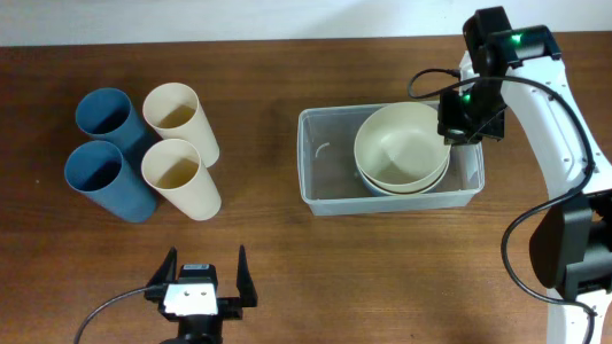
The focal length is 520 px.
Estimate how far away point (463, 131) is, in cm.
77.8
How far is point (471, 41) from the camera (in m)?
0.725
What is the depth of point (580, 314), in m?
0.590
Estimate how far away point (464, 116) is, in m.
0.766
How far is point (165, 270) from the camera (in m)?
0.724
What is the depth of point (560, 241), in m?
0.525
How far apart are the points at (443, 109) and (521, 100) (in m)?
0.185
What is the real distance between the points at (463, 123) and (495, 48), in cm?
16.4
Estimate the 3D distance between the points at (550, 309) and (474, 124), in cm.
28.2
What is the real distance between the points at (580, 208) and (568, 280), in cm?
9.1
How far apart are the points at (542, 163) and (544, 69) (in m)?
0.109
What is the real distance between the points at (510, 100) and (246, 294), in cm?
43.2
